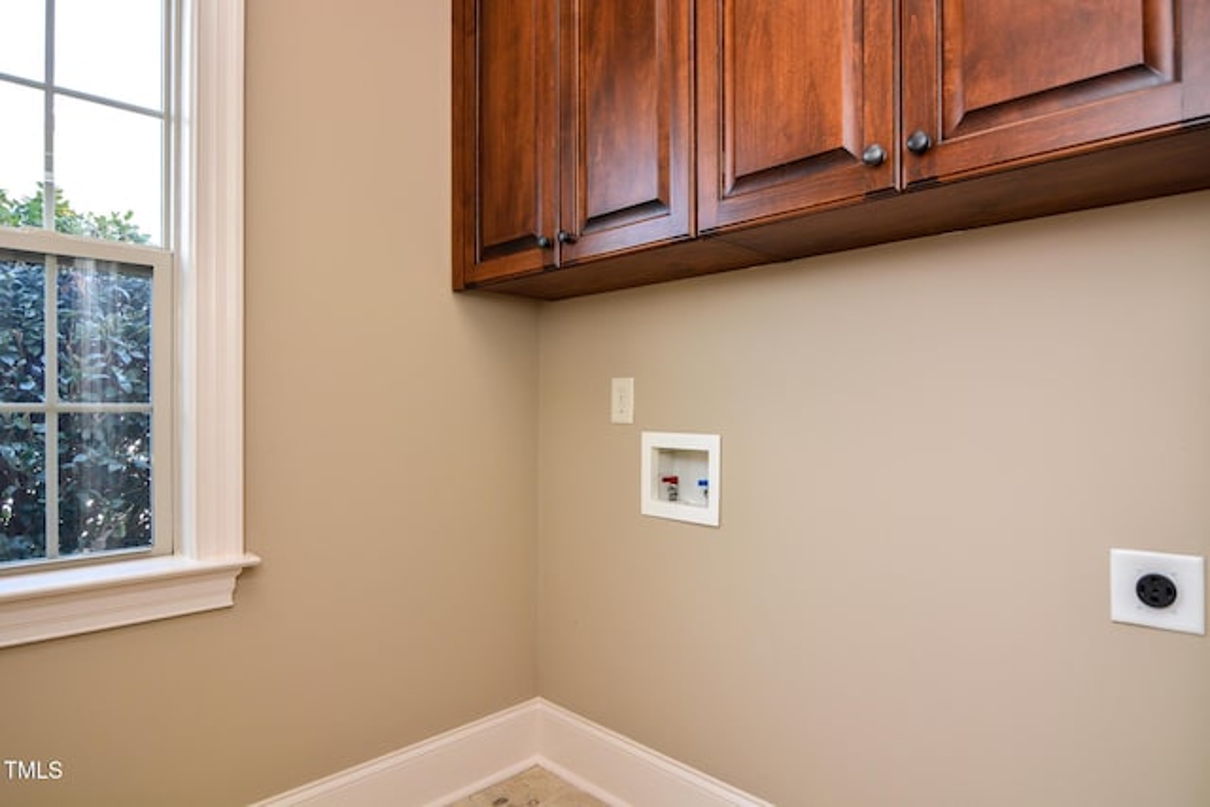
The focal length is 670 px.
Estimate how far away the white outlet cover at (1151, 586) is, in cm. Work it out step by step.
Edge pixels: (1109, 591), (1205, 591)
Real size ≈ 16.2 cm
Size in pixels = 1205 - 1109 = 96 px
Depth = focal length · real size / size in pixels = 670 · 16.2 / 96 = 113.1 cm
